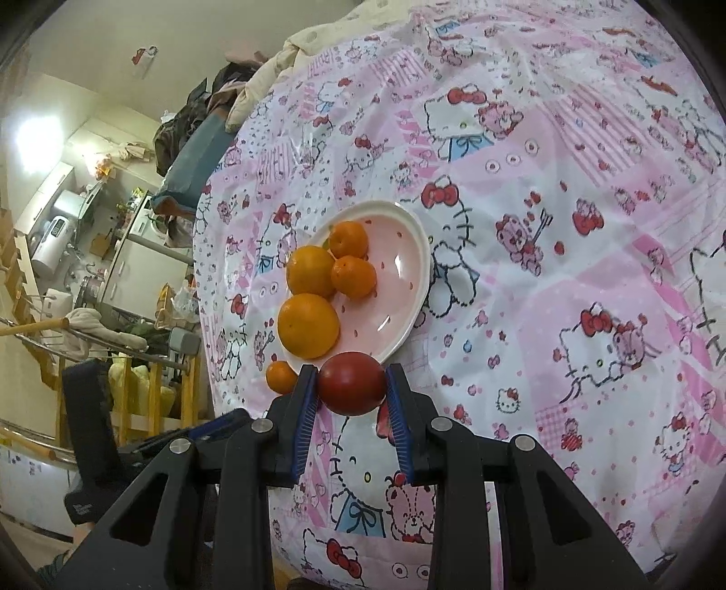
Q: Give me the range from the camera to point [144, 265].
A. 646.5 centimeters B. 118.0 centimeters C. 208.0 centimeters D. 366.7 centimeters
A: C
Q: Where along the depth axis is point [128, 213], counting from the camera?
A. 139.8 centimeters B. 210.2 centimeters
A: B
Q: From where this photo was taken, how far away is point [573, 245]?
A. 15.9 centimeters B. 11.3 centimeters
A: A
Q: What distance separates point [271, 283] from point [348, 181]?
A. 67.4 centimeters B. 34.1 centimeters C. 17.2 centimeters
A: C
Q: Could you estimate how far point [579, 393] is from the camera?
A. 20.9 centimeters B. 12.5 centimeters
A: B
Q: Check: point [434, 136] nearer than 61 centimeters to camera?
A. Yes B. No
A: A
